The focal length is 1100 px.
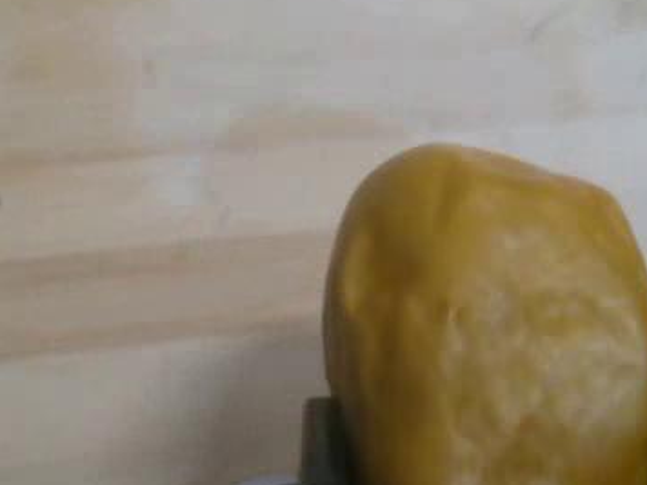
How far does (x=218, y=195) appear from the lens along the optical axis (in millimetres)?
274

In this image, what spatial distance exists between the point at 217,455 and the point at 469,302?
0.114 m

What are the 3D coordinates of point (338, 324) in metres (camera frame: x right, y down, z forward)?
(0.002, 0.012, 0.167)

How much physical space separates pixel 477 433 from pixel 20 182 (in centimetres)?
15.8

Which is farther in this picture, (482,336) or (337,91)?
(337,91)

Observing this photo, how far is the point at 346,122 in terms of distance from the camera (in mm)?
287

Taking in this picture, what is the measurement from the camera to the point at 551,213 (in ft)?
0.538

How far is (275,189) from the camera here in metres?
0.277

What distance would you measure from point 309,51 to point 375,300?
0.473 feet

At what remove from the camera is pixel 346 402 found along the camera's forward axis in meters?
0.161

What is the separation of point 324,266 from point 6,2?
107 mm

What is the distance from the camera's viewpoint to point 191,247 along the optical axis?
0.267 m

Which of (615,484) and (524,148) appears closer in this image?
(615,484)

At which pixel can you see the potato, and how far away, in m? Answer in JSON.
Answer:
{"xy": [495, 373], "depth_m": 0.149}

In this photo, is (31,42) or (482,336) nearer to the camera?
(482,336)

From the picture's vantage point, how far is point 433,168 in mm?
171

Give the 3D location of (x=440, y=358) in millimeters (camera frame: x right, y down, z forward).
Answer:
(16, 16, 150)

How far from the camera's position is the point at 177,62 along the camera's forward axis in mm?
285
